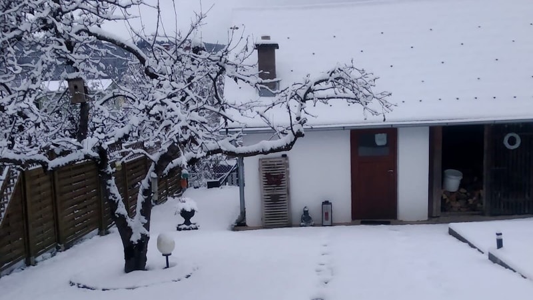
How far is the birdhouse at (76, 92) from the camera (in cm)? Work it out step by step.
Edges: (75, 78), (78, 103)
Physical size ≈ 31.1 cm
Size in pixels = √((78 - 75)² + (103 - 78)²) = 25 px
Focal length ≈ 480 px
Distance = focal length × physical size / size in pixels = 480 × 31.1 / 25 = 597.1 cm
